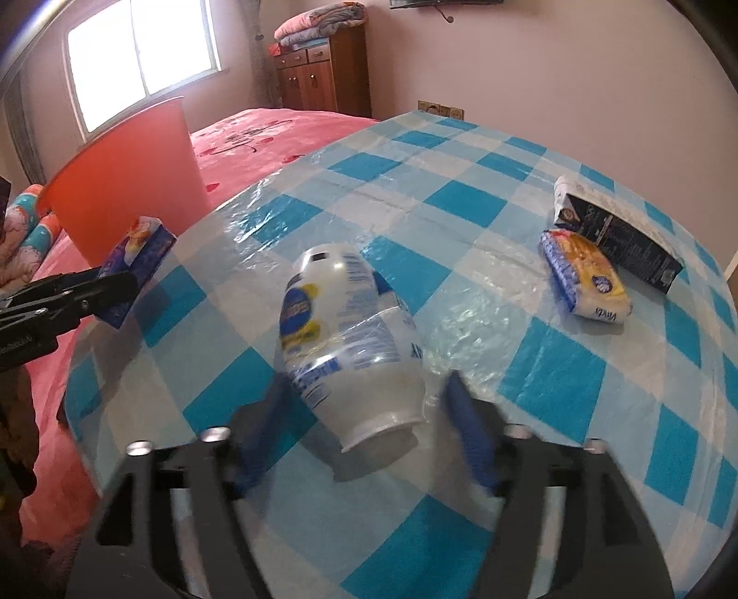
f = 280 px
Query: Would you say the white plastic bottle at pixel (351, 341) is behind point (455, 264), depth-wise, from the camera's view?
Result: no
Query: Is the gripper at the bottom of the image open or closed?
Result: It is open.
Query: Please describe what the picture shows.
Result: The picture shows a room in which several packaged items lie on a table with a blue and white checkered cover, with gripper fingers in the foreground, a second robotic gripper holding a small packet at the left, and a bed and a wooden cabinet in the background.
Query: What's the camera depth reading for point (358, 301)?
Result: 10.9 cm
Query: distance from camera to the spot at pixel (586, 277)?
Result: 14.0 cm
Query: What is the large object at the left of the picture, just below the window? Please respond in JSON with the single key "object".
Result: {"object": "orange-red bucket"}
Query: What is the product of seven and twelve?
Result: The product of seven and twelve is eighty-four.
